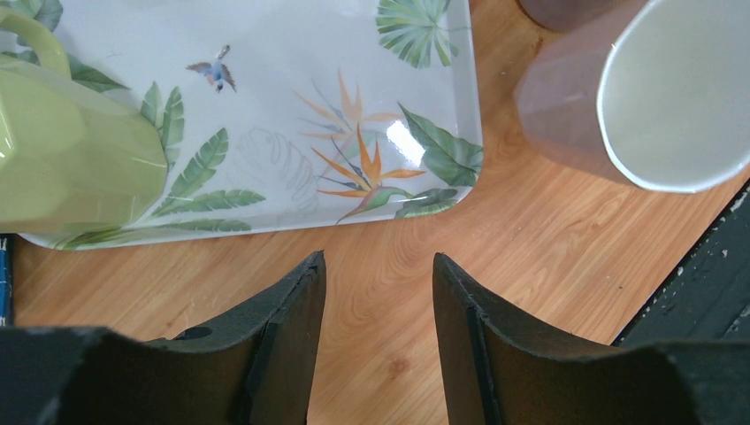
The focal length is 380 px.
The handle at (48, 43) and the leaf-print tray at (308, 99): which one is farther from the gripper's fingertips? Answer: the handle
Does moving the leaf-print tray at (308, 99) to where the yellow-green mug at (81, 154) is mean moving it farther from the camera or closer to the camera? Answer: closer
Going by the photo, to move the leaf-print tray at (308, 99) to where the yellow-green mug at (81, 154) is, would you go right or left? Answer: left
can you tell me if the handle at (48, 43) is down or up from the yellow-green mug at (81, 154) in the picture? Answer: up
